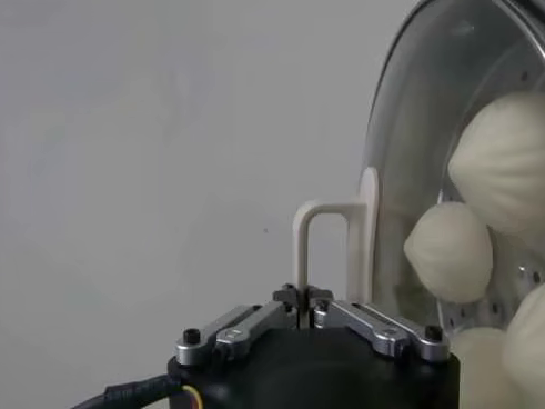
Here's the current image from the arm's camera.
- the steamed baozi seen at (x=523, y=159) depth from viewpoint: 17 centimeters.
